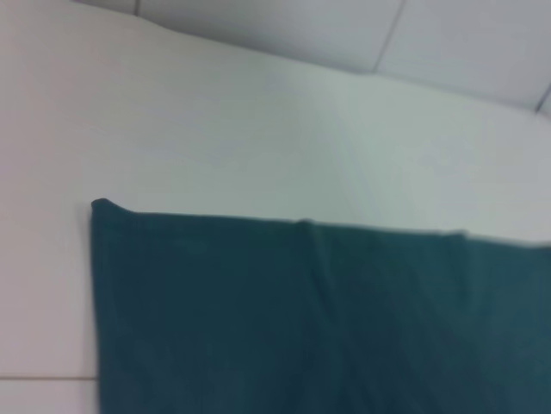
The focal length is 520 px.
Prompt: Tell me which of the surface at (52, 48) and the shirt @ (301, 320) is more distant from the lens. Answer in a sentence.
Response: Out of the surface at (52, 48) and the shirt @ (301, 320), the one further from the camera is the surface at (52, 48).

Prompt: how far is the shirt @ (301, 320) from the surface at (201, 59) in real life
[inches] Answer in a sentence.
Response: The estimated distance from the shirt @ (301, 320) to the surface at (201, 59) is 17.4 inches.

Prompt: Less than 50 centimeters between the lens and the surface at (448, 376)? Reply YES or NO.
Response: YES

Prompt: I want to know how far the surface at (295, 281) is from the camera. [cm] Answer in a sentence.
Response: The depth of the surface at (295, 281) is 41.9 centimeters.

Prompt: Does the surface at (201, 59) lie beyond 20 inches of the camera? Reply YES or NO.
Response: YES

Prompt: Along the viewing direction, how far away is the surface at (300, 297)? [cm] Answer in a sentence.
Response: Looking through the camera, the surface at (300, 297) is about 40.6 centimeters away.

